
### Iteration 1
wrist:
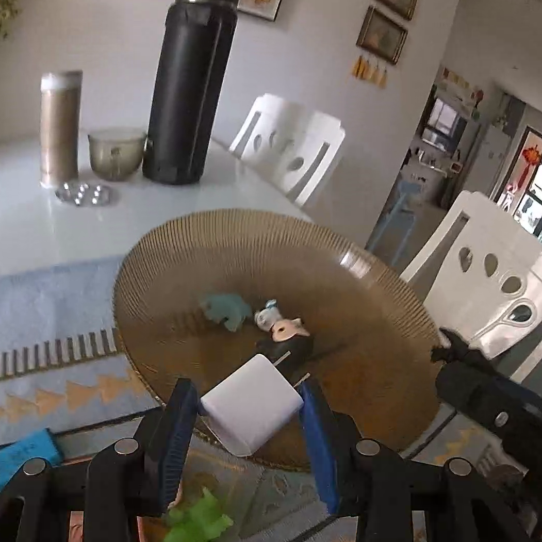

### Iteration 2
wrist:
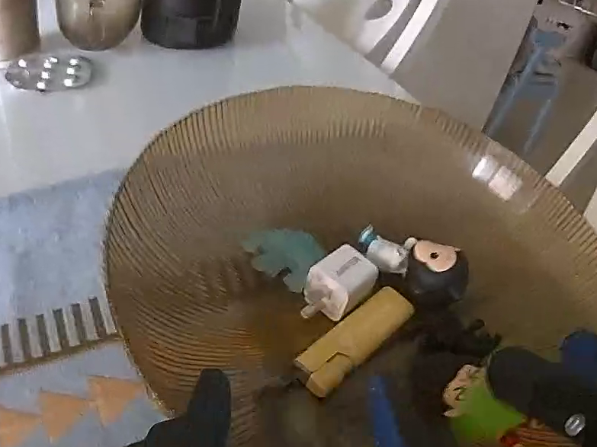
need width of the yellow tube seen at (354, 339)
around 2.5 centimetres
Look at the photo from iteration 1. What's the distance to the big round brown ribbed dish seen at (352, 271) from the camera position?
around 31.7 centimetres
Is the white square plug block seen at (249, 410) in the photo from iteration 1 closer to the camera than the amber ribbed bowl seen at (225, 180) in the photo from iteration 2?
yes
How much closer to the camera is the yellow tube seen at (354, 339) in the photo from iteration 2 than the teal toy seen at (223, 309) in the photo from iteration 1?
4.6 centimetres
